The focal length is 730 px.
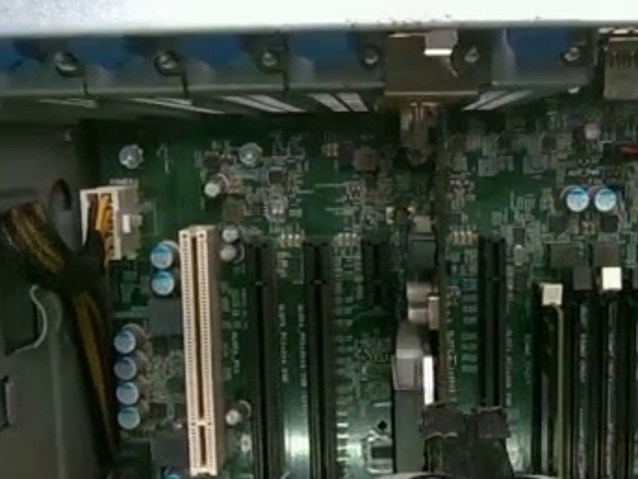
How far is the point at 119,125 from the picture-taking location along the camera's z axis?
264mm

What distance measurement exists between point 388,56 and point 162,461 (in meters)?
0.187

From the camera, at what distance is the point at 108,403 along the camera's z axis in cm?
27.0

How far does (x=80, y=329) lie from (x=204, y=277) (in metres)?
0.044

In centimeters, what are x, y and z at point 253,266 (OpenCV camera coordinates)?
(-2.2, 0.9, 26.0)

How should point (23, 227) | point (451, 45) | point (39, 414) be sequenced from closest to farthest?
1. point (451, 45)
2. point (23, 227)
3. point (39, 414)

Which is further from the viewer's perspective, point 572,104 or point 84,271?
point 572,104

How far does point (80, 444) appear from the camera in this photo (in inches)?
10.50

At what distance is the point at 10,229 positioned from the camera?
201 millimetres

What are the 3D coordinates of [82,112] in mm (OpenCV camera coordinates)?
(-65, -35, 210)

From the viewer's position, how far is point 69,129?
0.256 m

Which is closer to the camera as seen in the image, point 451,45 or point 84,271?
point 451,45

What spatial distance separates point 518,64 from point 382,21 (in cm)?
4.9

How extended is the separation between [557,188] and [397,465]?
0.114m

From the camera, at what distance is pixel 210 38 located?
0.133m

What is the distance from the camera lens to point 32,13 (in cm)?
11.0

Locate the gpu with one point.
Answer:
(423, 346)

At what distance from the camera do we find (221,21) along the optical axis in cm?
10.8
